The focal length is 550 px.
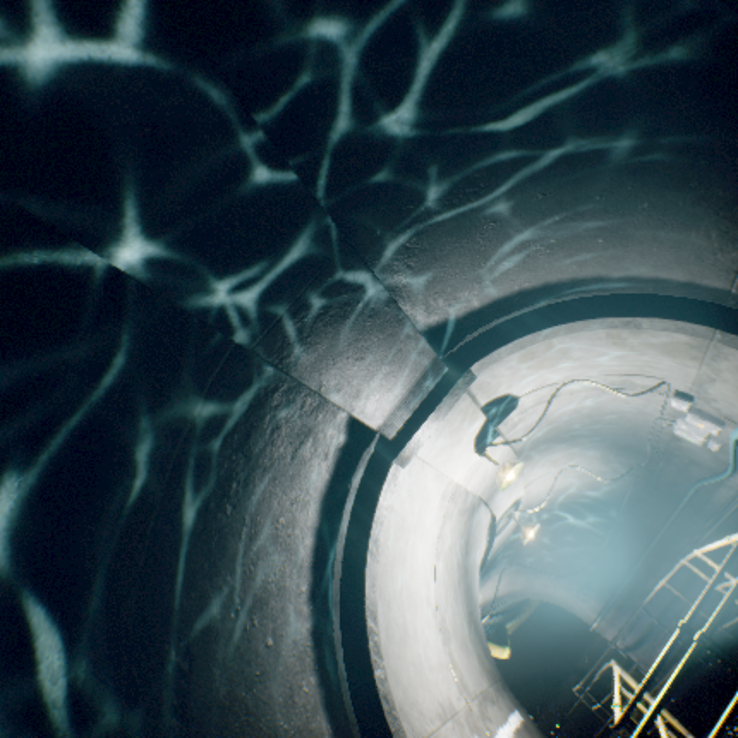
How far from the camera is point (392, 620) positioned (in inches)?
223

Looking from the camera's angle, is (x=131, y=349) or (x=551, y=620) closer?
(x=131, y=349)

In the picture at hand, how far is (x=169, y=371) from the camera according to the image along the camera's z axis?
2789 millimetres

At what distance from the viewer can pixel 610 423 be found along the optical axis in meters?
8.49

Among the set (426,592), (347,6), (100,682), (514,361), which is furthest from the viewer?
(426,592)

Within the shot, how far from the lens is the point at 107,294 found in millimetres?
2360

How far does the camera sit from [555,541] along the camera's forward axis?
12.6 metres

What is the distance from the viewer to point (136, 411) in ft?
8.84

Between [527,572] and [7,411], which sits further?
[527,572]

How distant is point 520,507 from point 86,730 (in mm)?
9424

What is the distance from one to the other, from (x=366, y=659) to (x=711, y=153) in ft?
13.8

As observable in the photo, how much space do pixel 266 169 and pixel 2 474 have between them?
1.56 metres

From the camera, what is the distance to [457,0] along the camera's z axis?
2.13 meters

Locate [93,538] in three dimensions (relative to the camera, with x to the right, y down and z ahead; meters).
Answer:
(-1.18, 0.71, 2.58)

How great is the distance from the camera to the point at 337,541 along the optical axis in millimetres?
4720

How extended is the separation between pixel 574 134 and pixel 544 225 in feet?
2.86

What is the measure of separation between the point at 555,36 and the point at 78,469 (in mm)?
2839

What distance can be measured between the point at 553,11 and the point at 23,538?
10.0 ft

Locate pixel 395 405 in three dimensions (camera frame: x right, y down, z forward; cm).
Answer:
(24, 28, 462)

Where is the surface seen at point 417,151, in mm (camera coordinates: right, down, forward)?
(272, -1193, 2859)

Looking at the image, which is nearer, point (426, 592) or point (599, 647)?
point (426, 592)

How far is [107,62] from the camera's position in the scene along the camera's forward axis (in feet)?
5.71

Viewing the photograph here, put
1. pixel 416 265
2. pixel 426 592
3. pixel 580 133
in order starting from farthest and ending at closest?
pixel 426 592 → pixel 416 265 → pixel 580 133
